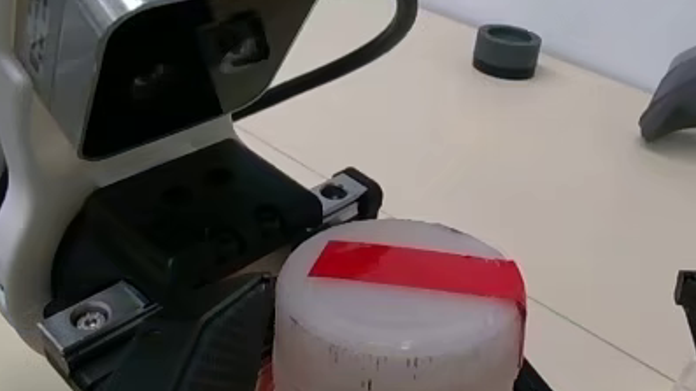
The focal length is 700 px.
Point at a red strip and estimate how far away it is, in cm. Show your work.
Pixel: (342, 262)
Edges: (324, 252), (524, 288)
Apparent size = sqrt((524 - 324)^2 + (288 - 252)^2) = 203 px
True size ≈ 3.6 cm
Depth = focal length * true size / apparent size = 700 * 3.6 / 203 = 12.4 cm
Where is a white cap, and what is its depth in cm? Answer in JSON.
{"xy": [390, 372], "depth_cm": 9.8}
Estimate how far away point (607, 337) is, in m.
0.373
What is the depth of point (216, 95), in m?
0.136
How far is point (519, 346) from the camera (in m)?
0.114
